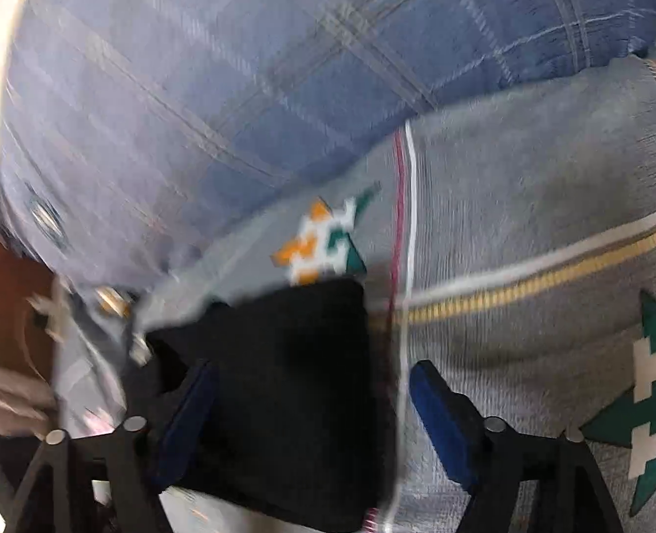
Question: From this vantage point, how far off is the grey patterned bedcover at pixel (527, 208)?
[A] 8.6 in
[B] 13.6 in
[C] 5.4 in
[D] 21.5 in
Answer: [C] 5.4 in

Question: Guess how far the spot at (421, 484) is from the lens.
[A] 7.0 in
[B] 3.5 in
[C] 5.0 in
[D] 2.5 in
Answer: [C] 5.0 in

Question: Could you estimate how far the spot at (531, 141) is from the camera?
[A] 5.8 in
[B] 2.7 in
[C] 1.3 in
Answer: [A] 5.8 in

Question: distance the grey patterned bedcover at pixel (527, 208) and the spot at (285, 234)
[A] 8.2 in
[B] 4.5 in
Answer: [A] 8.2 in

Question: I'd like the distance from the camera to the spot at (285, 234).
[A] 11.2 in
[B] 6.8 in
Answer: [A] 11.2 in

